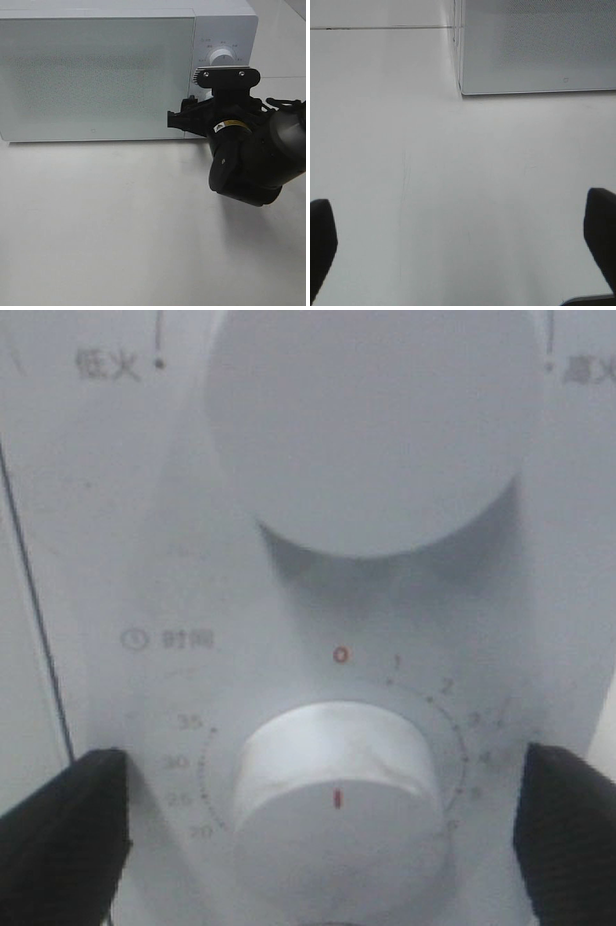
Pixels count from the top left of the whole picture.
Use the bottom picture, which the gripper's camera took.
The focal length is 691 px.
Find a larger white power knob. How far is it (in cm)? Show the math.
Position in the image: (372, 422)
Endpoints: (213, 434), (526, 434)
Apparent span = 526 - 213 = 313 px
Physical span ≈ 3.4 cm
Distance = focal length × physical span / apparent span = 691 × 3.4 / 313 = 7.5 cm
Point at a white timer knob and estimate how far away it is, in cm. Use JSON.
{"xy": [342, 790], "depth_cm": 10.7}
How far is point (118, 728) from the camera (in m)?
0.119
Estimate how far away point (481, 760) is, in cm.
12.8
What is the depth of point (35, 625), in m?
0.106
